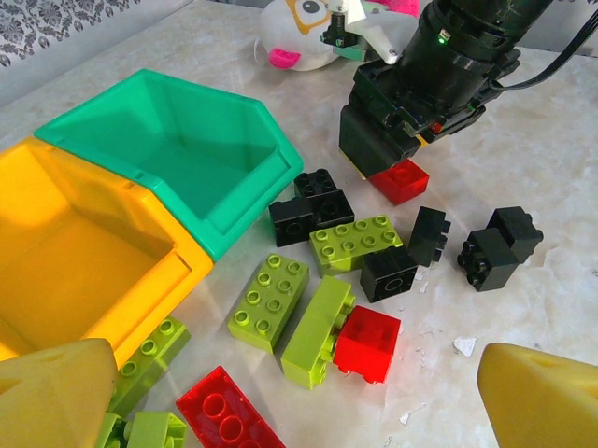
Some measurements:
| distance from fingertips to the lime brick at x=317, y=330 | 5.1 in. |
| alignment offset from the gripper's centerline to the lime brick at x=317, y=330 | Right: 0.5 in; down: 3.2 in. |
